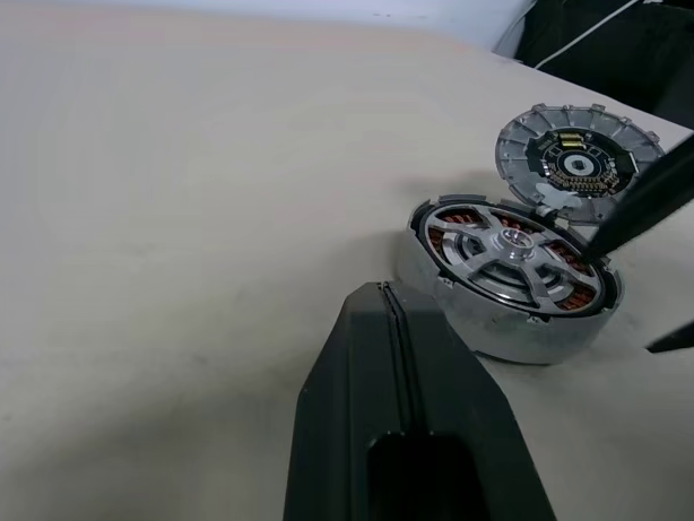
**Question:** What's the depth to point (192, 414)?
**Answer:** 12.6 cm

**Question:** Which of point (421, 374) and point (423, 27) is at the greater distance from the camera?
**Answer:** Point (423, 27)

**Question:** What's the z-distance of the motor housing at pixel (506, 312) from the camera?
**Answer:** 15.6 cm

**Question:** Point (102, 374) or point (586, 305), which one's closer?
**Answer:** Point (102, 374)

